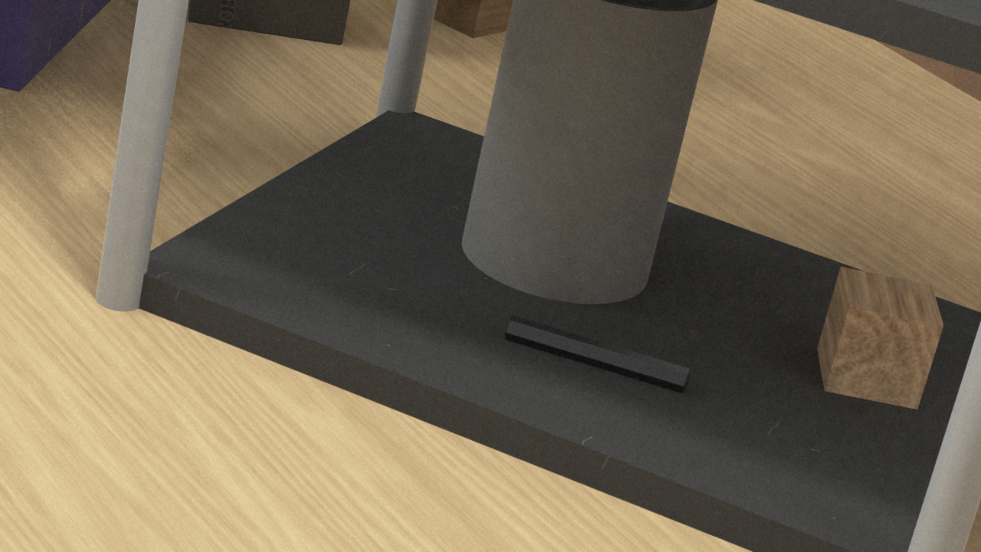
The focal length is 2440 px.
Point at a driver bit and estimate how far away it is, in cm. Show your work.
Location: (597, 354)
Edges: (507, 327), (687, 381)
Size in pixels = √((687 - 507)² + (381 - 327)²) = 188 px
Physical size ≈ 6.4 cm
Distance from the camera = focal length × physical size / size in pixels = 2440 × 6.4 / 188 = 83.1 cm
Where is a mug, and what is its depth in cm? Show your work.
Location: (584, 144)
Edges: (488, 118), (678, 159)
Size in pixels = √((678 - 488)² + (159 - 118)²) = 194 px
Physical size ≈ 6.9 cm
Distance from the camera = focal length × physical size / size in pixels = 2440 × 6.9 / 194 = 86.8 cm
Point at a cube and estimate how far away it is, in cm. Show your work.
Location: (879, 338)
Edges: (867, 398), (892, 277)
Size in pixels = √((892 - 867)² + (398 - 277)²) = 124 px
Physical size ≈ 4.6 cm
Distance from the camera = focal length × physical size / size in pixels = 2440 × 4.6 / 124 = 90.5 cm
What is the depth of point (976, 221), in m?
1.07
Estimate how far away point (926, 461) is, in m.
0.82
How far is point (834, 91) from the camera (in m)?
1.19
